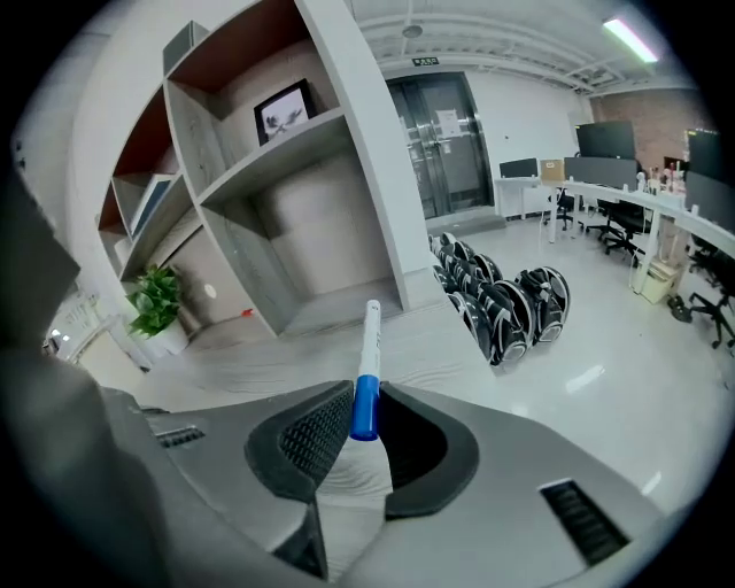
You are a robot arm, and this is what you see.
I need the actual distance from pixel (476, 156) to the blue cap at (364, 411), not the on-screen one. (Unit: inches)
143.1 inches

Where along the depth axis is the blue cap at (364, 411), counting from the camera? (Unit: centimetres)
9.3 centimetres

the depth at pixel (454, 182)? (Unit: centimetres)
247.9 centimetres

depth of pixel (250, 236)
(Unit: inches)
11.6 inches

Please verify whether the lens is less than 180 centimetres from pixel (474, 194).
No

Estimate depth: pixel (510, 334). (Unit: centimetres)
62.7 centimetres

